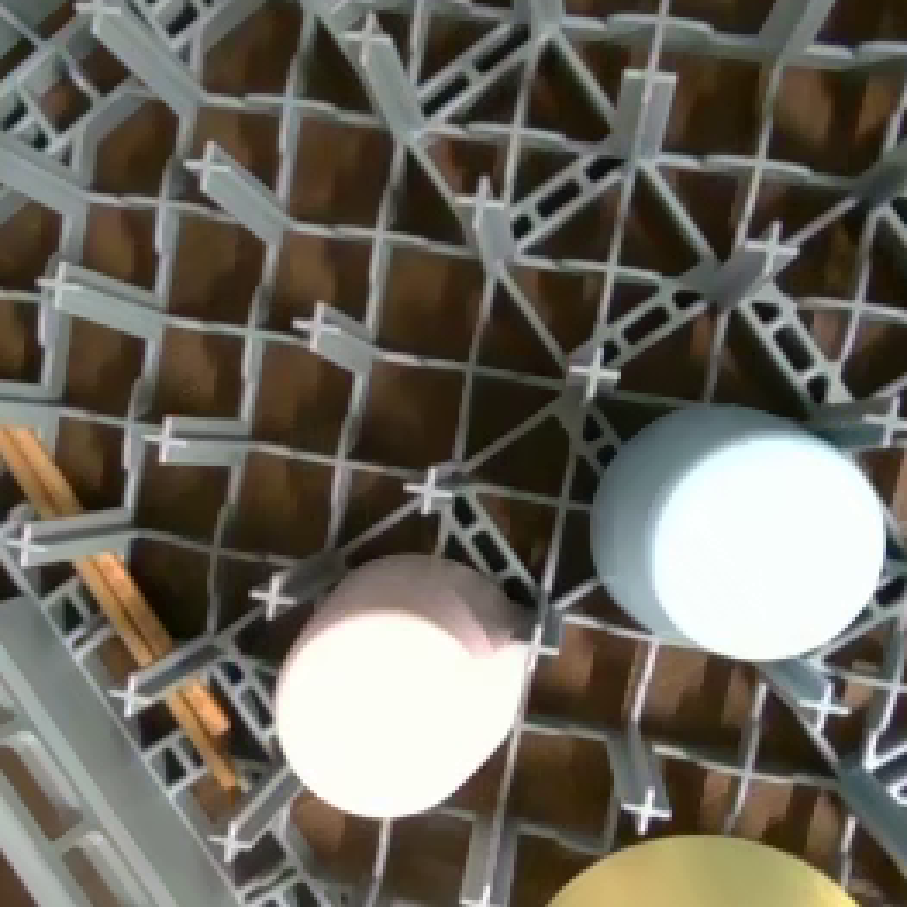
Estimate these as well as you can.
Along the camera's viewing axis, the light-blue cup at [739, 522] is 28 cm out.
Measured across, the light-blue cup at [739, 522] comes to 8 cm.
